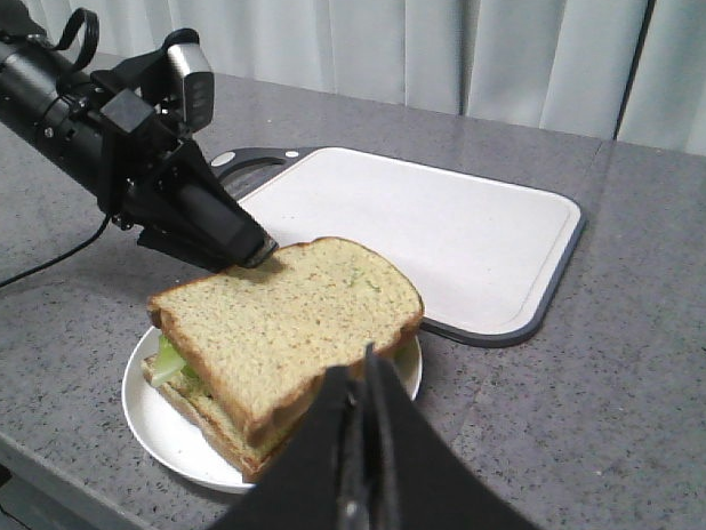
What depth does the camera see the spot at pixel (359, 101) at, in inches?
32.3 in
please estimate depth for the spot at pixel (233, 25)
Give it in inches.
34.6 in
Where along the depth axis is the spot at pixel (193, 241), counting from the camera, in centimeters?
35.5 cm
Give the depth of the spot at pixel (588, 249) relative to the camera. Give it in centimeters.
49.1 cm
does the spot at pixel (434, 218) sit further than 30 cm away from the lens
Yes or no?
Yes
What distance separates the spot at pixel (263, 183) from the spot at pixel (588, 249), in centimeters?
32.4 cm
